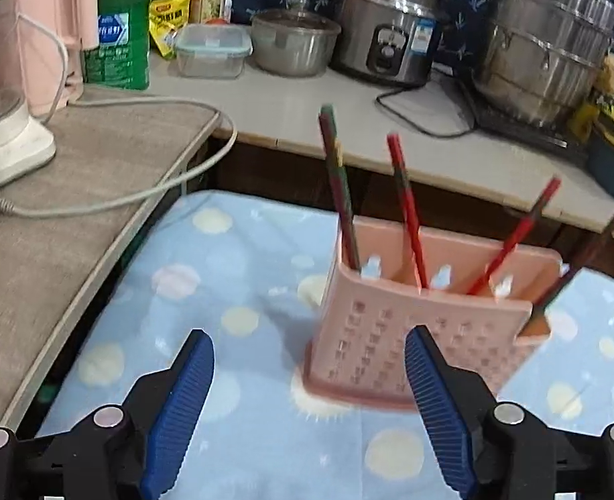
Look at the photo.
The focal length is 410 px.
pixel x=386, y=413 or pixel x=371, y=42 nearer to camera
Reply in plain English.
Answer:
Pixel x=386, y=413 is the nearer one.
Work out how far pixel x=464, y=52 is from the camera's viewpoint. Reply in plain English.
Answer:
Roughly 0.989m from the viewpoint.
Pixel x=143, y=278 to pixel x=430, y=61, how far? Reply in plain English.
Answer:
About 0.743m.
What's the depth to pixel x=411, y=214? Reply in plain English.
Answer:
About 0.279m from the camera.
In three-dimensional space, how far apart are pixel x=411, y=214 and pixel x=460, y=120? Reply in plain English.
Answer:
They're about 0.600m apart.
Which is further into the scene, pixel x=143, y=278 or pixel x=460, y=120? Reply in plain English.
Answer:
My answer is pixel x=460, y=120.
